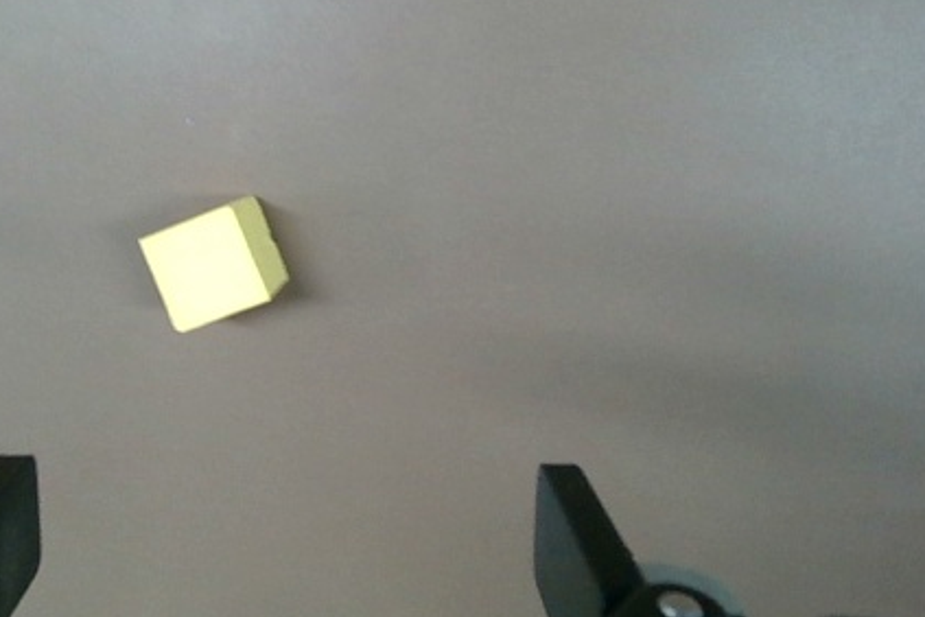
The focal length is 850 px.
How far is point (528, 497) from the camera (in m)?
0.547
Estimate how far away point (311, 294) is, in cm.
54.9
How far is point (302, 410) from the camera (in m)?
0.559
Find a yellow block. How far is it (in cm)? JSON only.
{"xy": [215, 265], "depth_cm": 48.9}
